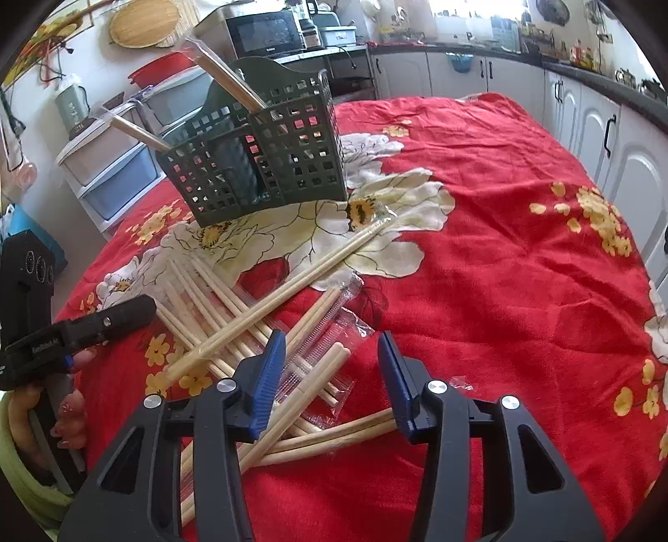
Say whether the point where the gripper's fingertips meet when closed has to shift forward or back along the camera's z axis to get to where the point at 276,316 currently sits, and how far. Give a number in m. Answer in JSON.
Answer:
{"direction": "forward", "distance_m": 0.030}

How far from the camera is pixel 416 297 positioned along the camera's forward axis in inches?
5.84

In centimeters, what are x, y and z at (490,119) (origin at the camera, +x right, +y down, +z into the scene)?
(26.1, -25.5, 30.4)

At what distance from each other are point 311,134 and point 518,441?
0.225m

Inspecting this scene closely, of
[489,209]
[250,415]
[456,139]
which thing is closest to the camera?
[250,415]

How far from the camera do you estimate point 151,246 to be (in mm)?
279

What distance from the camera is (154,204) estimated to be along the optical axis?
0.384m

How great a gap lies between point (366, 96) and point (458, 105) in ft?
4.901

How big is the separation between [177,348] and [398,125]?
1.295 feet

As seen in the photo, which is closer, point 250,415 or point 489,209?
point 250,415

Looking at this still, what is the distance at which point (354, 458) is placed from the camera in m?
0.096

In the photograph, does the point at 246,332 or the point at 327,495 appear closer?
the point at 327,495

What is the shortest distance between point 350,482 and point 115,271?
0.374m

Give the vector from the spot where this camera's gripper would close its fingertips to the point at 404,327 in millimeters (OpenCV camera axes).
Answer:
(40, -7, 8)

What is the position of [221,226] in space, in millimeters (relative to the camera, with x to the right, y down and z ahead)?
(-112, -49, 243)

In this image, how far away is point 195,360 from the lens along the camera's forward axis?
0.451 feet

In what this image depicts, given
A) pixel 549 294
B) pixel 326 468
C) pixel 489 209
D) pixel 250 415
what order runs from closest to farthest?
1. pixel 250 415
2. pixel 326 468
3. pixel 549 294
4. pixel 489 209

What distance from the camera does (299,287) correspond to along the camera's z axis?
0.553ft

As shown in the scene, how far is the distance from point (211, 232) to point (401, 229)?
7.39 inches

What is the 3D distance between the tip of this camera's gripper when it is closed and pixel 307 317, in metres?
0.026

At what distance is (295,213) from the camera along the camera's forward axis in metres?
0.225

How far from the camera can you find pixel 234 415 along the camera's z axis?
6.7cm

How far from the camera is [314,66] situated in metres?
1.492

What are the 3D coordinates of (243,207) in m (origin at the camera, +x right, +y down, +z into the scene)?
(-0.091, -0.070, 0.247)

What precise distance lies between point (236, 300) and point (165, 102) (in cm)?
94.4

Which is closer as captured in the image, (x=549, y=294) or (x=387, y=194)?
(x=549, y=294)

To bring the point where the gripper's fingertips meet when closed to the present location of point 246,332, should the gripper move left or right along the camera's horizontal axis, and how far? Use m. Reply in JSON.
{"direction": "left", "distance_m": 0.056}
